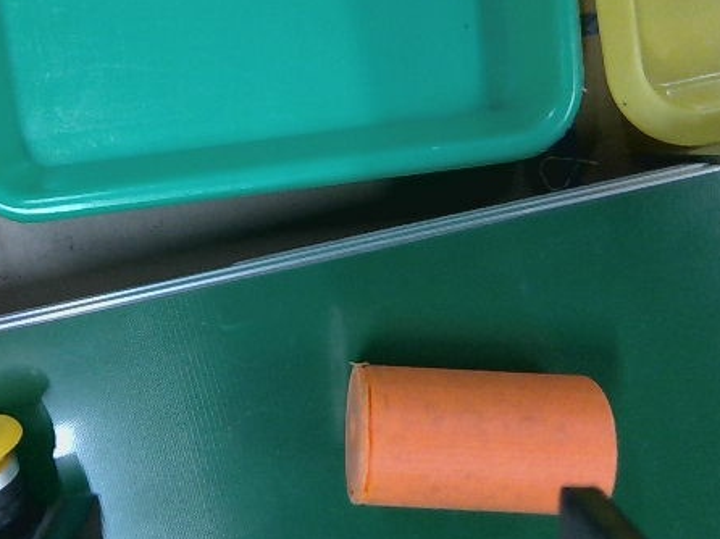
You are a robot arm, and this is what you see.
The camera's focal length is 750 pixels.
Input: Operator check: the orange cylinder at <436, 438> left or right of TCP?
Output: I'm going with right.
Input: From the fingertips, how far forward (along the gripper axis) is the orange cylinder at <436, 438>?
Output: Roughly 3.3 in.
